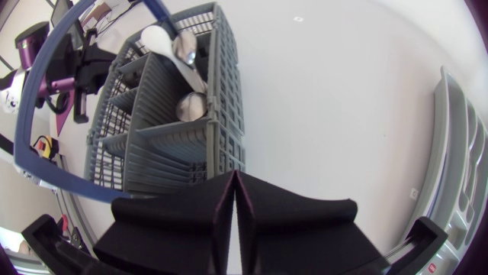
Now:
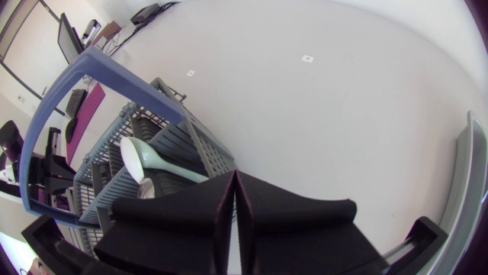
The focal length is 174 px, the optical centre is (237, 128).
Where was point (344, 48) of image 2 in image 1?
[328, 15]
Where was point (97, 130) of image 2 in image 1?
hidden
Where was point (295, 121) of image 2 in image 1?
[290, 58]
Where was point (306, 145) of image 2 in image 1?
[301, 74]
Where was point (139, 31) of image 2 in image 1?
[136, 6]
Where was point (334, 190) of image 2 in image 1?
[329, 108]
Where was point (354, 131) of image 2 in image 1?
[340, 67]
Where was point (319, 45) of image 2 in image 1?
[308, 11]
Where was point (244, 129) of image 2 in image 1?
[246, 64]
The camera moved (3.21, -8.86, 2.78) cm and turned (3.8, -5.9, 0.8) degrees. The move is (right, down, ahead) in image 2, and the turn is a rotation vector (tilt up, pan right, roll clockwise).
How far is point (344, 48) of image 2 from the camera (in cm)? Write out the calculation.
Same point in image 1: (328, 15)
Lens distortion: too large to triangulate
Depth by eye ≈ 24.8 cm
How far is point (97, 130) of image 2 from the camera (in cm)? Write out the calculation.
Same point in image 1: hidden, so can't triangulate
Depth by eye ≈ 41.7 cm
